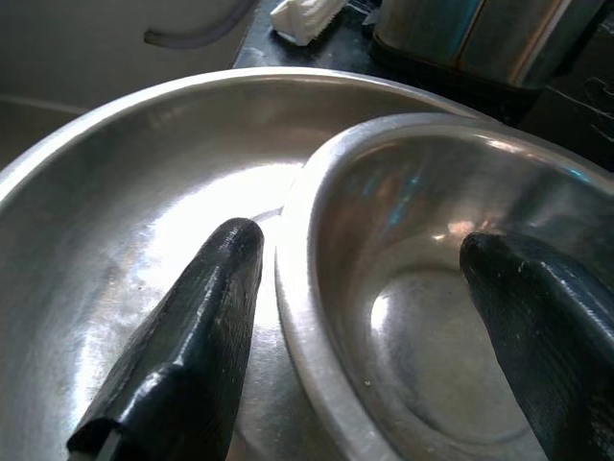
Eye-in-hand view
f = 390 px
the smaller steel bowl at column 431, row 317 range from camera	12.5cm.
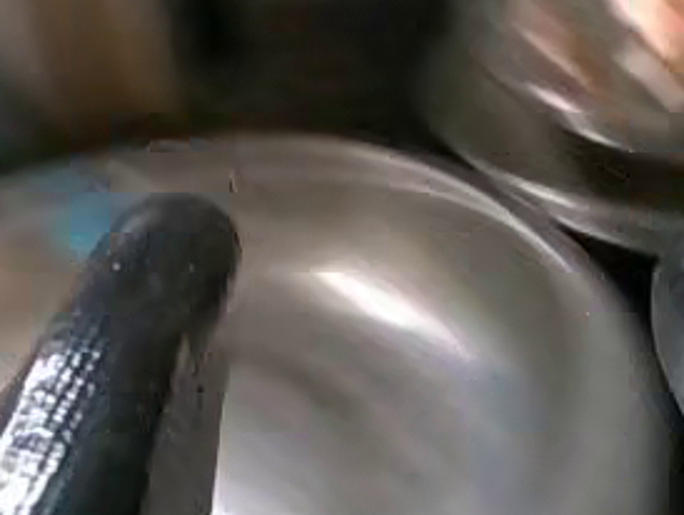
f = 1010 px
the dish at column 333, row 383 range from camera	21.4cm.
